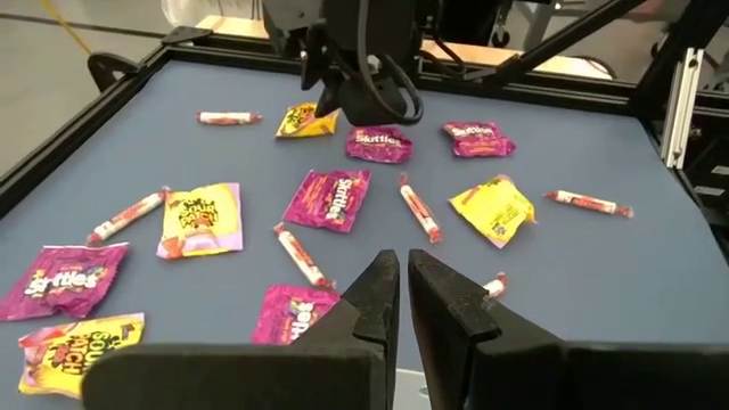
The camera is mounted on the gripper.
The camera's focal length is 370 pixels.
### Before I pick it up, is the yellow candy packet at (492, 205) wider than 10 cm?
no

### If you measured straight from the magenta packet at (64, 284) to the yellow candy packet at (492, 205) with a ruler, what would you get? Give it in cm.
40 cm

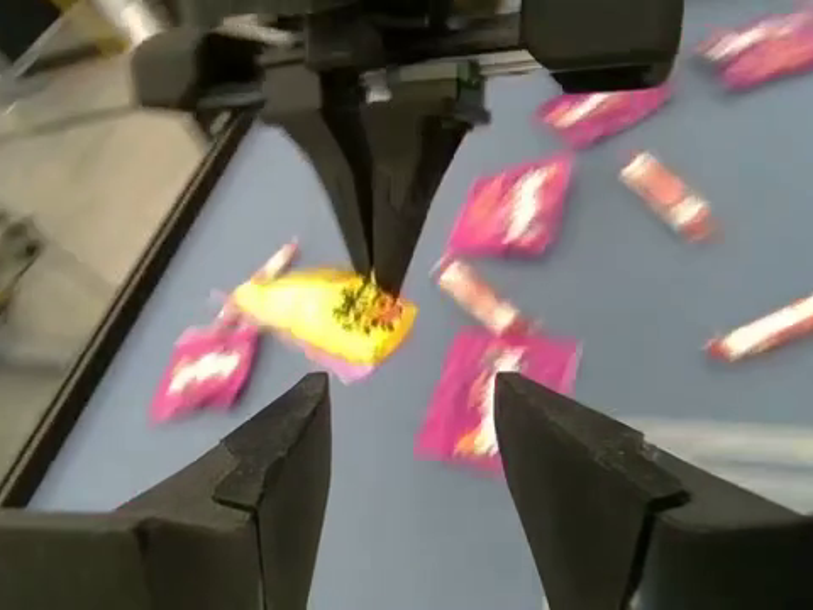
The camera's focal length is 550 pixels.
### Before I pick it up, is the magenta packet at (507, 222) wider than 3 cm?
yes

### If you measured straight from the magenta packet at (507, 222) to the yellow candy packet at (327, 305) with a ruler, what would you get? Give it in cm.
22 cm

